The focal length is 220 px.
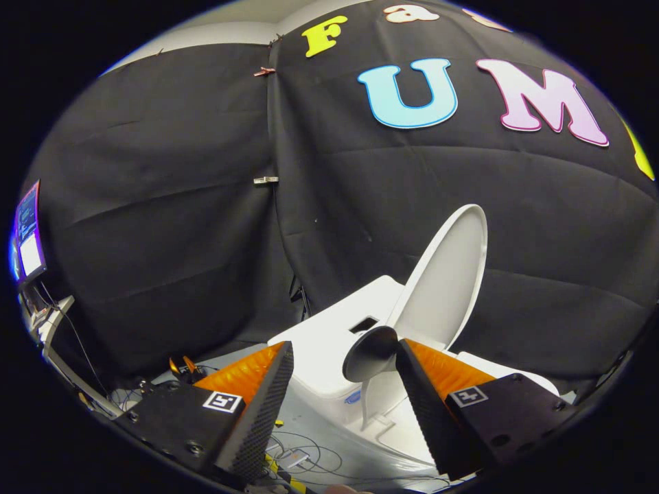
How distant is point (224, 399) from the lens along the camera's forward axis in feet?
0.20

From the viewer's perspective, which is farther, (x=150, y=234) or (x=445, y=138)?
(x=150, y=234)

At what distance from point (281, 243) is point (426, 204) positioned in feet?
2.29

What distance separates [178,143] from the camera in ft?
2.07

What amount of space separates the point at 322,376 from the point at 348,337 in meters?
0.10

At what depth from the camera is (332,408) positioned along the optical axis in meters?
0.27

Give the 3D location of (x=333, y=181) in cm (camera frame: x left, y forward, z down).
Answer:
(-1.3, 88.4, -30.8)

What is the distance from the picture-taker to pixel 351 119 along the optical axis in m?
0.71

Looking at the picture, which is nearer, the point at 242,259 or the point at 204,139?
the point at 204,139

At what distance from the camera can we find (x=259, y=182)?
0.92m

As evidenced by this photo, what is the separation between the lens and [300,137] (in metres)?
0.92

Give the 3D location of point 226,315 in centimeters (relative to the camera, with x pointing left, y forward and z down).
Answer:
(49.3, 93.9, 36.2)

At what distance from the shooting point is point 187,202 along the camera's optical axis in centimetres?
73.1

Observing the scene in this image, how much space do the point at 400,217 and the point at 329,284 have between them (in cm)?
56.4

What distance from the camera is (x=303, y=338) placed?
0.37m

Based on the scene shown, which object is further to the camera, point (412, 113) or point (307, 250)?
point (307, 250)

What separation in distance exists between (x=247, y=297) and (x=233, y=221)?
0.41m
